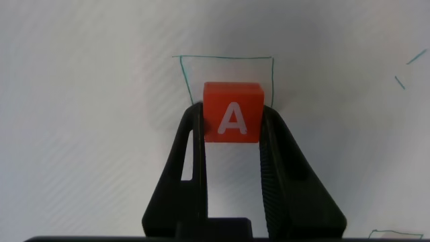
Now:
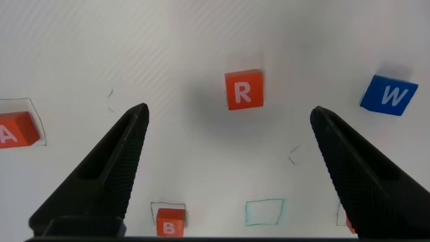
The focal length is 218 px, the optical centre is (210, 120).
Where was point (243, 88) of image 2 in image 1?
out of view
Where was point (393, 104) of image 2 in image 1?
out of view
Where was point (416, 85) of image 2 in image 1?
out of view
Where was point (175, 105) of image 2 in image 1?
out of view
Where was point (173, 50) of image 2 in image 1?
out of view
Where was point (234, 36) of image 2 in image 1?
out of view
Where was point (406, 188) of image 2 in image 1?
on the gripper
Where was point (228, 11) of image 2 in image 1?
out of view
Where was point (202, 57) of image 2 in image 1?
out of view
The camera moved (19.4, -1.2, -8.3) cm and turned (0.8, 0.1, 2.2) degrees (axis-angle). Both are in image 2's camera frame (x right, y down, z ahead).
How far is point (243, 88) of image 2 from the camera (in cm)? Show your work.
In image 1: out of view, so can't triangulate
Depth by eye ≈ 17.5 cm
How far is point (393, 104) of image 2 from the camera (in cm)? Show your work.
In image 1: out of view, so can't triangulate
Depth by eye ≈ 18.1 cm
